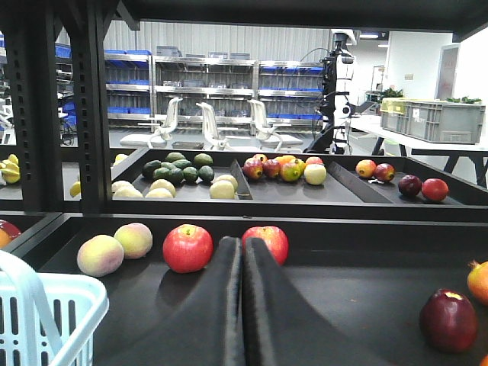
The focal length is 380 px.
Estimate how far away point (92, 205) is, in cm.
86.5
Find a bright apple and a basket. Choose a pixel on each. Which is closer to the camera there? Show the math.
Bright apple: at (188, 243), depth ≈ 71.5 cm
Basket: at (33, 296), depth ≈ 26.2 cm
Comparison: 26.2 < 71.5
Closer: basket
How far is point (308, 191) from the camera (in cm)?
132.0
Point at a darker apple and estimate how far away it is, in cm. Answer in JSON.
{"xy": [435, 187], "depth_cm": 120.6}
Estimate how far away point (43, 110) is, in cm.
84.5
